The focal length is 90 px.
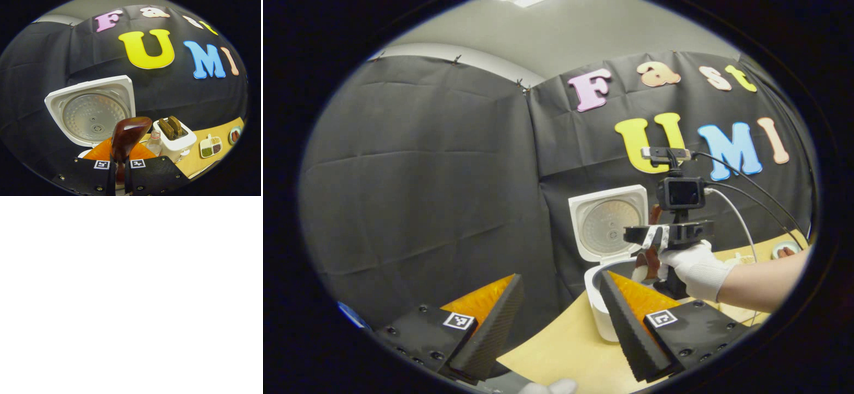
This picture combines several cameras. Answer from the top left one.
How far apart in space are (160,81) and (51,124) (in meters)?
1.028

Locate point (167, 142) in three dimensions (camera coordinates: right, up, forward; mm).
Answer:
(123, -158, 229)

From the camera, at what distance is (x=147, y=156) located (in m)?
0.079

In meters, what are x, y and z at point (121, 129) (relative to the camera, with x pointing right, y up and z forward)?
(-0.007, -0.029, 0.066)

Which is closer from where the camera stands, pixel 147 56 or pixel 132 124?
pixel 132 124

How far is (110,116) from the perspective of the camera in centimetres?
21.2

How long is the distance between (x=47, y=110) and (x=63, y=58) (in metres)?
0.572

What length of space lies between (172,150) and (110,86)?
0.878 ft

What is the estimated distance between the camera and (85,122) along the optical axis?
0.661ft

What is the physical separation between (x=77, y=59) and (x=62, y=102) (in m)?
0.569

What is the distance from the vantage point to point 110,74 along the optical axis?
0.533m

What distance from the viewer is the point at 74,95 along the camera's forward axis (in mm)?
163

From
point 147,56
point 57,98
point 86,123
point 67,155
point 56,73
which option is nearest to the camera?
point 57,98

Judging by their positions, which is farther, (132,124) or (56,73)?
(56,73)

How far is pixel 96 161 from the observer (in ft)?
0.190

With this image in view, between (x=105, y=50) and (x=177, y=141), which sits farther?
(x=105, y=50)

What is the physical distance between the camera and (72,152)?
62.8 cm

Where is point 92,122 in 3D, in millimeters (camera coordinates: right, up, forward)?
(-100, -75, 207)

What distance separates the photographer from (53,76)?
51.5 centimetres

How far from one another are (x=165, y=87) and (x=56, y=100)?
0.505 meters

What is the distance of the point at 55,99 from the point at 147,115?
49.7 centimetres

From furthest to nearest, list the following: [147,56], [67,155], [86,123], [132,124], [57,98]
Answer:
[67,155] > [147,56] > [86,123] > [57,98] > [132,124]

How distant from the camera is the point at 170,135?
10.01 inches
